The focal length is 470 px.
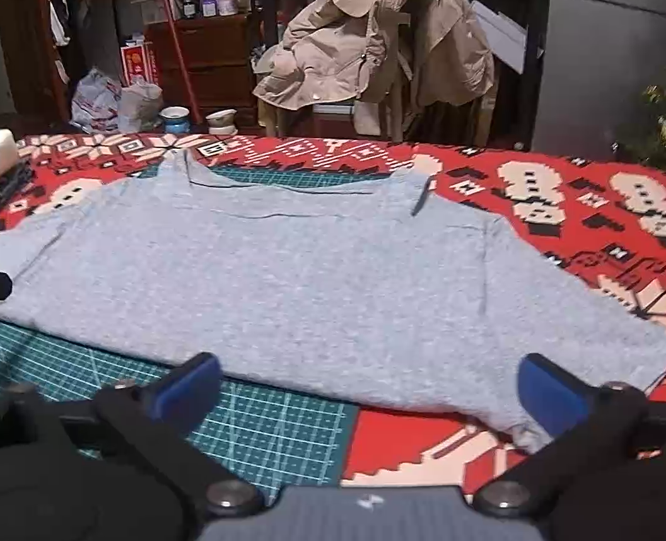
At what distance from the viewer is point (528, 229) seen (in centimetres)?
37.1

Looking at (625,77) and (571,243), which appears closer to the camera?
(571,243)

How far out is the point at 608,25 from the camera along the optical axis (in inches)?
45.00

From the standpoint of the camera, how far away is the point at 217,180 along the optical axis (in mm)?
438

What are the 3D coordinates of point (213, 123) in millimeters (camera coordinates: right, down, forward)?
(-497, -592, 1808)

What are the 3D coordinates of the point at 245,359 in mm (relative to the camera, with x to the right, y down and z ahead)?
(-52, 52, 271)

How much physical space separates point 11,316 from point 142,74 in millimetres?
2000

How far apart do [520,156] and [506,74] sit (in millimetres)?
1204

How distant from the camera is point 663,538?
39 mm

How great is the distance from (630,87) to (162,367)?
1605 millimetres

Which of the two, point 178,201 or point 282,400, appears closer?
point 282,400

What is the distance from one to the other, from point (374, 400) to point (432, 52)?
1.01m

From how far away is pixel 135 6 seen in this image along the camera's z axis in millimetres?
2034

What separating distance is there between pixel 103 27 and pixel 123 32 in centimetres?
16.3

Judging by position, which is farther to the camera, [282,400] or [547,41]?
[547,41]

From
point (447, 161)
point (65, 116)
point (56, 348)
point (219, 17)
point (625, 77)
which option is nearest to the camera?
point (56, 348)

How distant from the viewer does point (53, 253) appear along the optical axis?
369 mm

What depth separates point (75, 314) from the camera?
0.31 metres

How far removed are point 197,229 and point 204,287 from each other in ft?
0.23

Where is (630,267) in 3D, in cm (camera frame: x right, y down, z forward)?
(23.7, 0.0, 31.9)

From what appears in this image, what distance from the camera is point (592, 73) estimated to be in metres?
1.26

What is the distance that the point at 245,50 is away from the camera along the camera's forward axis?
1691 mm

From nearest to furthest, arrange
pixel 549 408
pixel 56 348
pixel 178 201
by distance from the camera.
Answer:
pixel 549 408 → pixel 56 348 → pixel 178 201
